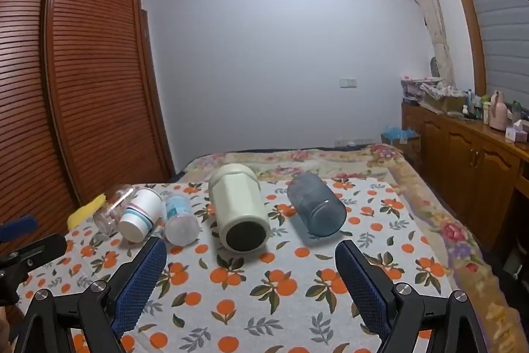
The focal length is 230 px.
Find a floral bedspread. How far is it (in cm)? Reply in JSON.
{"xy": [442, 224], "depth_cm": 58.3}
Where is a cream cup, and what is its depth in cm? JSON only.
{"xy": [238, 207], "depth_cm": 29.1}
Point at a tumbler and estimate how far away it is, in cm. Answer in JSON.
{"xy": [316, 205], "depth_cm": 29.8}
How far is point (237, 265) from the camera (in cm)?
28.6
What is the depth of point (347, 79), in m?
1.891
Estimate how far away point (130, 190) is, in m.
0.416
